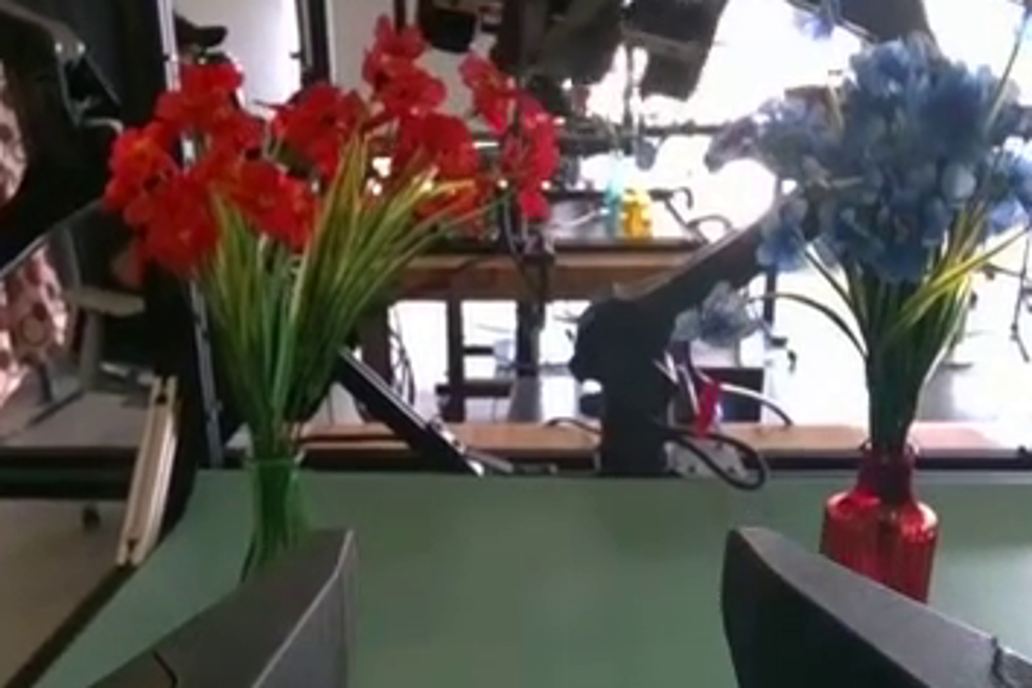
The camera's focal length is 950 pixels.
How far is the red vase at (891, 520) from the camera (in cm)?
48.3
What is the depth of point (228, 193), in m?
0.408
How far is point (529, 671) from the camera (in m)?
0.537
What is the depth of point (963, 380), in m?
3.574
